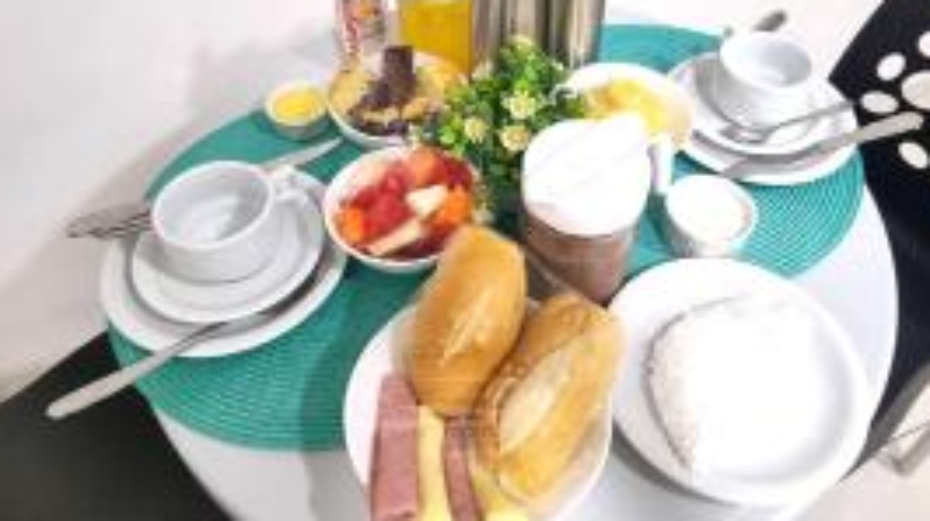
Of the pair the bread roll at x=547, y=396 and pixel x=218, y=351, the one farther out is pixel x=218, y=351.
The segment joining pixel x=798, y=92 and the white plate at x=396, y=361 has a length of 45.7 cm.
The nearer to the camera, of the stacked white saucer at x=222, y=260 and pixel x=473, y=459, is pixel x=473, y=459.
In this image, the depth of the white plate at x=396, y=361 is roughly 69.7 cm.
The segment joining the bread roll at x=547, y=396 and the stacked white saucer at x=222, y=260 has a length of 27.8 cm.
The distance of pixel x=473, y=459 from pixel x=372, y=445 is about 7.0 cm.
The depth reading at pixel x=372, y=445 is 64.9 cm.
